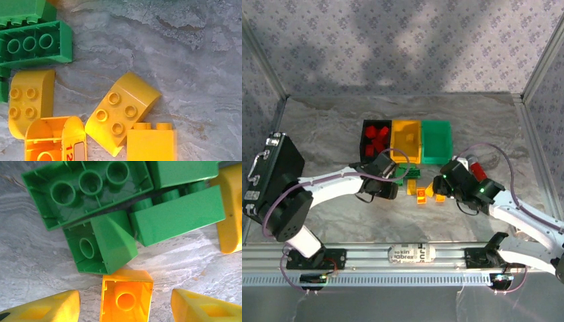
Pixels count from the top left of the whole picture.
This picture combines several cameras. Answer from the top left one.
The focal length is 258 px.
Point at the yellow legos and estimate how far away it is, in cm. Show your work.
Pixel: (122, 114)
Edges: (98, 143), (143, 81)
Apparent size = sqrt((143 - 98)^2 + (143 - 81)^2) = 77 px
Physical size ≈ 6.0 cm
Depth = focal length * physical size / apparent size = 258 * 6.0 / 77 = 20.1 cm
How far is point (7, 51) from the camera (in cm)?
23.3
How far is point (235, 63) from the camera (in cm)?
19.5
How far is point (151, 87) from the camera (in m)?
0.20
